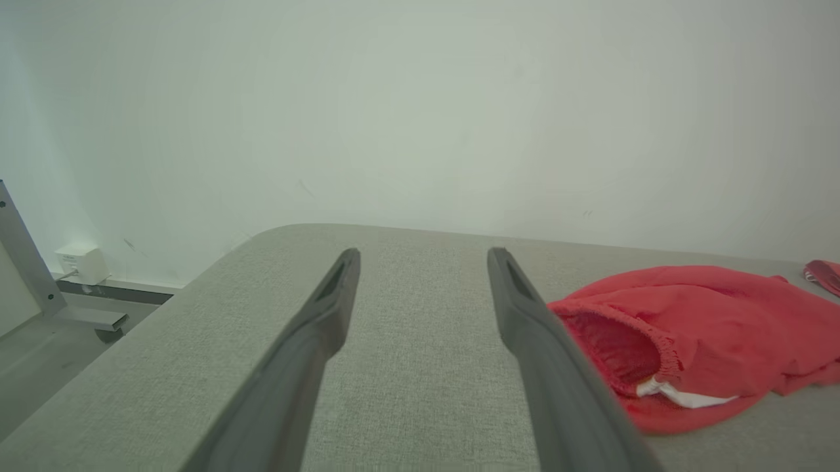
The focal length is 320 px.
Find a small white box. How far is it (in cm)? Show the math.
Location: (80, 257)
Endpoints: (75, 245), (91, 285)
Span in the image = √((91 - 75)² + (285 - 245)²) = 43 px
True span ≈ 10.8 cm
Distance = focal length · true span / span in the image = 320 · 10.8 / 43 = 80.4 cm
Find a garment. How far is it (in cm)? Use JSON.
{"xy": [701, 336], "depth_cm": 25.3}
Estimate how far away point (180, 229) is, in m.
0.728
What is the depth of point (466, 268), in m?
0.389
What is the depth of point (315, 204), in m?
0.672
